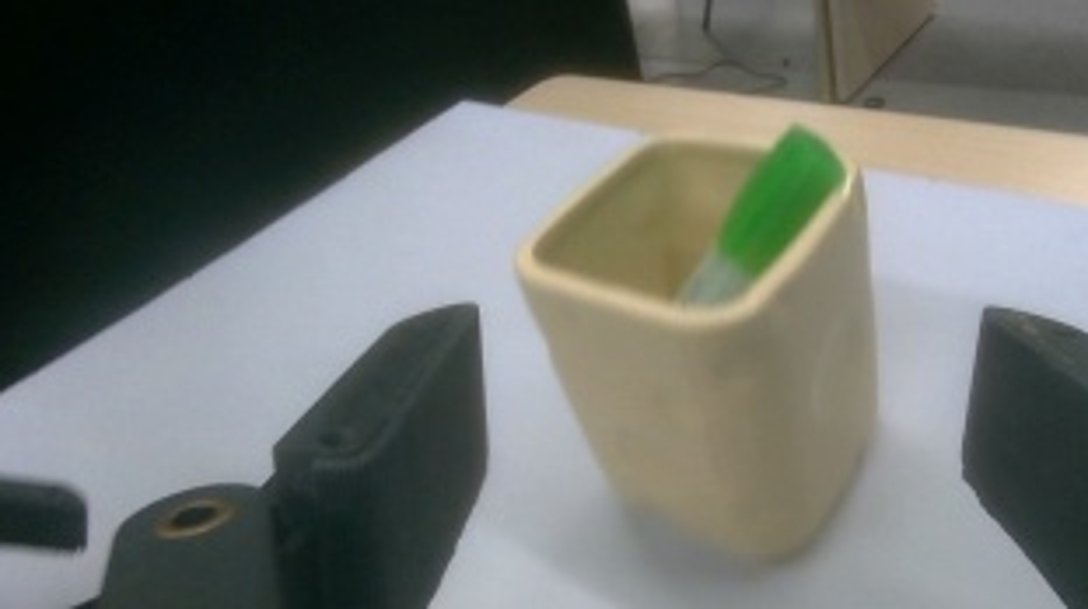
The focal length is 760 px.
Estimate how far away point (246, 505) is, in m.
0.065
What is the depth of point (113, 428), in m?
0.386
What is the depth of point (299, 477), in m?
0.066
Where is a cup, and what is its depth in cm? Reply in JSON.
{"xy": [711, 362], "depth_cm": 18.6}
